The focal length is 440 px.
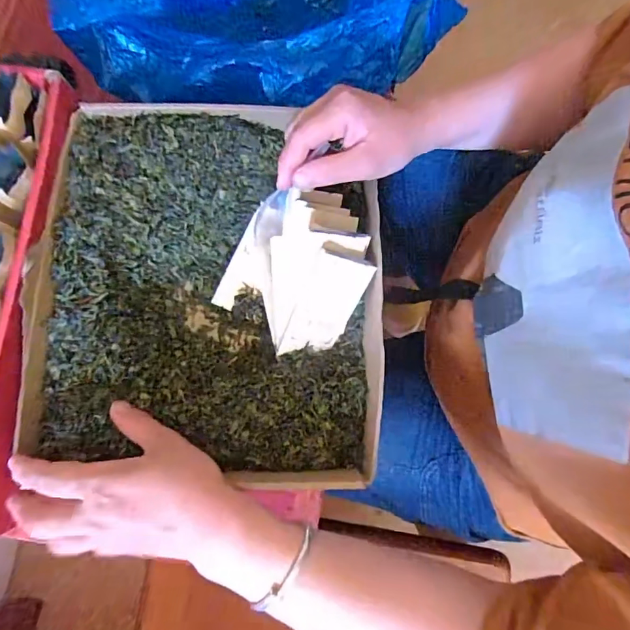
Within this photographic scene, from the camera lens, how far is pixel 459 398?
441 millimetres

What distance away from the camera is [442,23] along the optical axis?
452 millimetres

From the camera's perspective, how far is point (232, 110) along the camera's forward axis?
39.7 centimetres

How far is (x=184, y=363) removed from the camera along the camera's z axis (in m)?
0.42

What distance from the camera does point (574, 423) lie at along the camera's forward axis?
0.801 ft

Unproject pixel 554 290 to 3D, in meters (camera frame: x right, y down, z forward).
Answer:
(0.148, -0.016, 0.268)

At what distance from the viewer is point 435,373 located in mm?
464

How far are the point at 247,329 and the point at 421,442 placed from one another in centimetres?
22.2

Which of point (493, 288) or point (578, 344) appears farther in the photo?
point (493, 288)

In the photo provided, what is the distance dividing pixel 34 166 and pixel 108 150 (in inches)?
2.31

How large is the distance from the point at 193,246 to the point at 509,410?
1.034 ft

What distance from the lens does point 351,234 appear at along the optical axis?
1.248 feet

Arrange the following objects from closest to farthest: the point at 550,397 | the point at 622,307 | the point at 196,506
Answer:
the point at 622,307
the point at 550,397
the point at 196,506

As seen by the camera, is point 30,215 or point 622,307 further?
point 30,215

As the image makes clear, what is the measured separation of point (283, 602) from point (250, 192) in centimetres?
33.0

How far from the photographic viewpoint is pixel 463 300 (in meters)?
0.41

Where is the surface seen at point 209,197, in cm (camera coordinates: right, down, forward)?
(-10.0, -11.3, 42.1)

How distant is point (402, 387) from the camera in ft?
1.58

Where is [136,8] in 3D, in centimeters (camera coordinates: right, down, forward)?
(-16.2, -28.0, 39.0)

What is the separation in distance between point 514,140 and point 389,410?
0.984 feet

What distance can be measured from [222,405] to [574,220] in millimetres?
307

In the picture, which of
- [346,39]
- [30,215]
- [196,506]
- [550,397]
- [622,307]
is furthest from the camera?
[346,39]

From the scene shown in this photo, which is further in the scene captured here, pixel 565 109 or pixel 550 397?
pixel 565 109
